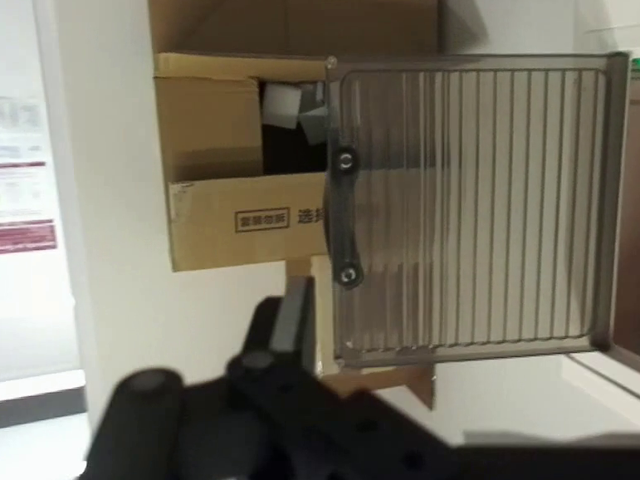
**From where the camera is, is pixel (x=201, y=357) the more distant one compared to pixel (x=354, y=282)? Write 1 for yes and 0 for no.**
1

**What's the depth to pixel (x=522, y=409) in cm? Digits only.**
109.3

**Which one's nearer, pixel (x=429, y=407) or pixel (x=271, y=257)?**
pixel (x=271, y=257)

